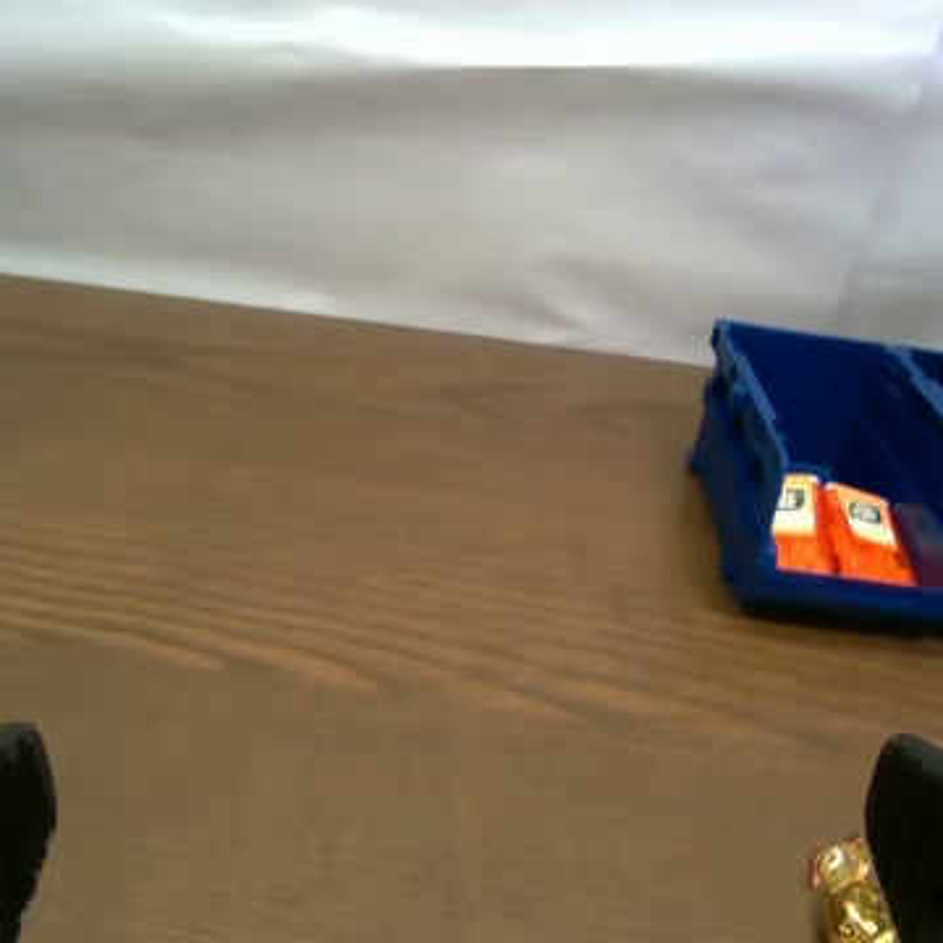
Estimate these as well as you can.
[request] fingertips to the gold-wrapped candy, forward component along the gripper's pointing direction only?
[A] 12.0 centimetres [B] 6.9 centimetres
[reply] [A]
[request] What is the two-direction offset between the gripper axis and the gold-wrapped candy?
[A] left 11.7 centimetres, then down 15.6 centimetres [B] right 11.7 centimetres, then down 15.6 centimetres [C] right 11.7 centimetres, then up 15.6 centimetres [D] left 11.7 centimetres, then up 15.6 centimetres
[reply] [B]
